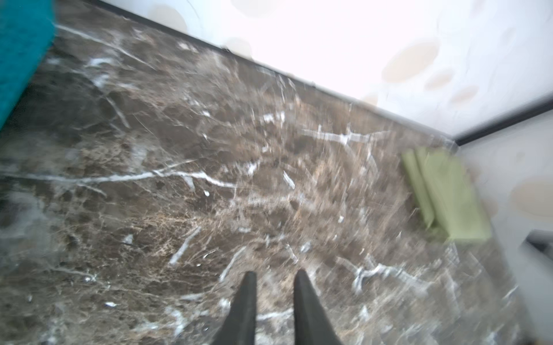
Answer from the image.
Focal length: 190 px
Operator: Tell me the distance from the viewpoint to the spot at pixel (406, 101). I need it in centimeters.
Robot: 50.0 cm.
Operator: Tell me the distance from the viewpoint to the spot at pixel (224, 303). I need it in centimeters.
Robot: 20.3 cm.
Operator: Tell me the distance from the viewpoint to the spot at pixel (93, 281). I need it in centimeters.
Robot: 16.6 cm.
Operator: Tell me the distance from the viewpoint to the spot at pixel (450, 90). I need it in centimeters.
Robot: 47.0 cm.
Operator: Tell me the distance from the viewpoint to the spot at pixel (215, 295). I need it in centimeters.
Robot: 20.1 cm.
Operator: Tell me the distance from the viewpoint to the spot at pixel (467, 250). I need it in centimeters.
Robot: 43.9 cm.
